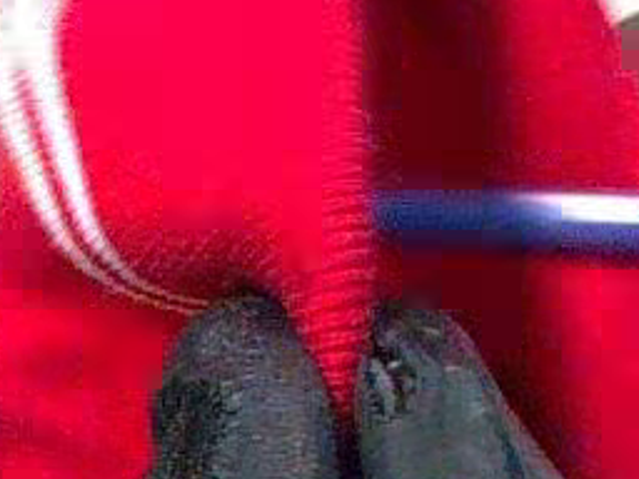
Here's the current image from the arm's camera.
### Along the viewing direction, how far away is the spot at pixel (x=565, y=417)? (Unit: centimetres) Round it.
13 cm

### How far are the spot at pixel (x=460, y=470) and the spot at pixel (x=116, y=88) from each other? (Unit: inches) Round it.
2 in

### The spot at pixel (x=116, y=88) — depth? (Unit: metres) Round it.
0.10 m

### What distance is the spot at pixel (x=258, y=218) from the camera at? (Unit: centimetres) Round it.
9 cm

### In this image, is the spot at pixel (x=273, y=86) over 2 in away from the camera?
Yep

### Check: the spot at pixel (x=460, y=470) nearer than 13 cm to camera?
Yep

